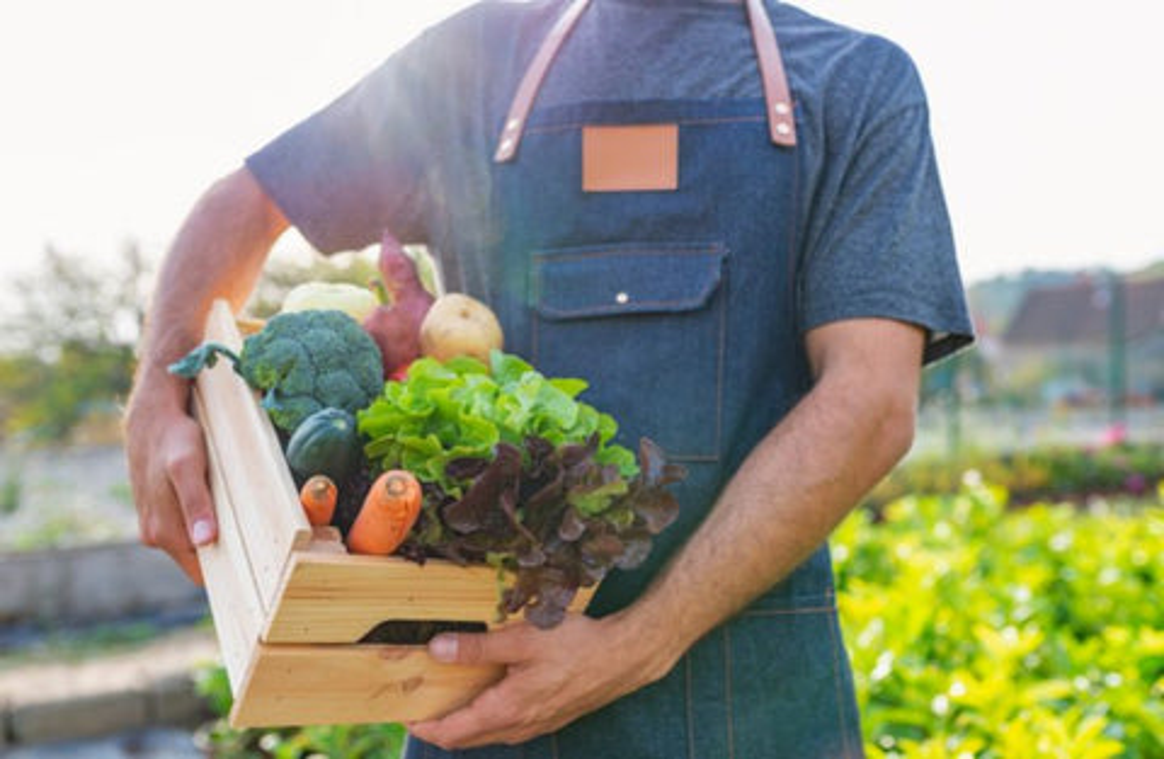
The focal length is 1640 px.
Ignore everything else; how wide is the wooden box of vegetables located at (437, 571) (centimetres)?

33.9

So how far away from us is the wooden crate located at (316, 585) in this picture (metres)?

1.144

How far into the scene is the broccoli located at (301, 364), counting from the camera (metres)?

1.280

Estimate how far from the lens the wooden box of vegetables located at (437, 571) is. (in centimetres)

117.8

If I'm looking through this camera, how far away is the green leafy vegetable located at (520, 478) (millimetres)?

1195

